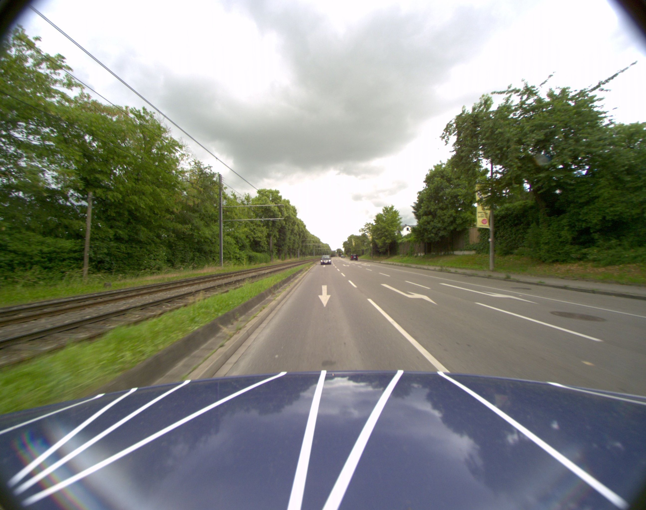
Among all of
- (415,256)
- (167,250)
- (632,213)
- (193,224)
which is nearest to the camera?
(632,213)

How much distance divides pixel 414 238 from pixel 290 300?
113 feet

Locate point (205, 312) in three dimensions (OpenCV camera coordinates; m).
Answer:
(-2.93, 1.37, 5.61)

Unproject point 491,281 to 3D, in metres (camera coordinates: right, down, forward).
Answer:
(10.07, 1.41, 13.65)

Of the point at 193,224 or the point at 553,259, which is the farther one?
the point at 193,224

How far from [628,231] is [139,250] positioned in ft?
99.9

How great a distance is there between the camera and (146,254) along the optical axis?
1739 centimetres

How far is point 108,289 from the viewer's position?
11.4 metres

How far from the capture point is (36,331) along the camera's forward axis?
5599 millimetres

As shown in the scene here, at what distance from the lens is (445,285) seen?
11.2 meters

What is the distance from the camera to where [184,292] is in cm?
1137

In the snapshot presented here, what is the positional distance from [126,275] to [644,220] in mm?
30858

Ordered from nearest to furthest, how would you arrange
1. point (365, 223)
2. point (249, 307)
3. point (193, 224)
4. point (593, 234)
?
point (249, 307) → point (593, 234) → point (193, 224) → point (365, 223)

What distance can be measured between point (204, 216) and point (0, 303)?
18354mm

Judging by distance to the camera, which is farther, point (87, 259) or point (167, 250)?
point (167, 250)

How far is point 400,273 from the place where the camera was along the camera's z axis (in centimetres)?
1775

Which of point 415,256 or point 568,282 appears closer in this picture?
point 568,282

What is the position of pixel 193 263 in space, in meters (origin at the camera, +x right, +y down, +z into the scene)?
(-13.67, 0.58, 23.67)

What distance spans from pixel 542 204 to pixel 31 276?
28649 millimetres

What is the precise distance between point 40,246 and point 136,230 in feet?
18.1

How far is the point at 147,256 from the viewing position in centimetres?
1799

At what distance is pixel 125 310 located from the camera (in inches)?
303

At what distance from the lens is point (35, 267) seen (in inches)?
429
